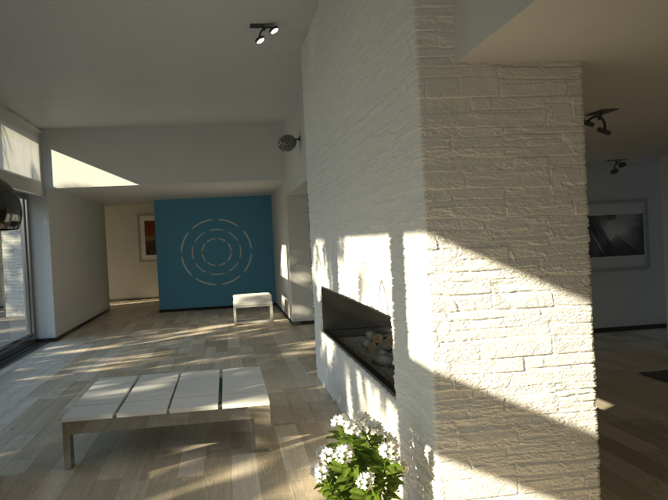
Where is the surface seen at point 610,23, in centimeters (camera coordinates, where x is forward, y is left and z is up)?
(234, -93, 76)

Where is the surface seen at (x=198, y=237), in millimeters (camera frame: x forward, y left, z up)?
(13575, 2665, 238)

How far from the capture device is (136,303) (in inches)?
630

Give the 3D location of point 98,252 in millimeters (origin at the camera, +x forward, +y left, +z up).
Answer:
(13557, 4636, -53)

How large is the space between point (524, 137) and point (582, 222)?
1.39 ft

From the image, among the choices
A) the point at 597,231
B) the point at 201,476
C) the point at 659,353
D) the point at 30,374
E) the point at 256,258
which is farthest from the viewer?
the point at 256,258

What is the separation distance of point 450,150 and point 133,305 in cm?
1364

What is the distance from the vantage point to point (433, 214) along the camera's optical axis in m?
2.76

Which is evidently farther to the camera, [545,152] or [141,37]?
[141,37]

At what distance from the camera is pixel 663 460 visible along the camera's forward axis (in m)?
3.74

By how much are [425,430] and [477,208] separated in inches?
37.2

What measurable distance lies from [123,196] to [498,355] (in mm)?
10350

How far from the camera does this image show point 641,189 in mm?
8336

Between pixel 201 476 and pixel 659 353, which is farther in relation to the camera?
pixel 659 353

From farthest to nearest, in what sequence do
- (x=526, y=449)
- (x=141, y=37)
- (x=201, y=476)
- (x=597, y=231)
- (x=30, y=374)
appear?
(x=597, y=231), (x=30, y=374), (x=141, y=37), (x=201, y=476), (x=526, y=449)

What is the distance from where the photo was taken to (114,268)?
17.0 meters

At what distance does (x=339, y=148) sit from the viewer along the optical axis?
4622 mm

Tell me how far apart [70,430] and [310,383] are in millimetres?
2490

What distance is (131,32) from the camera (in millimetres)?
5656

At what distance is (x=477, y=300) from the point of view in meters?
2.79

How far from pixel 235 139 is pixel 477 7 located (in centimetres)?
804

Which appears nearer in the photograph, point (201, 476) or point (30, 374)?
point (201, 476)

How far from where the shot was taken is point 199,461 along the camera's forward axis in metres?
4.09
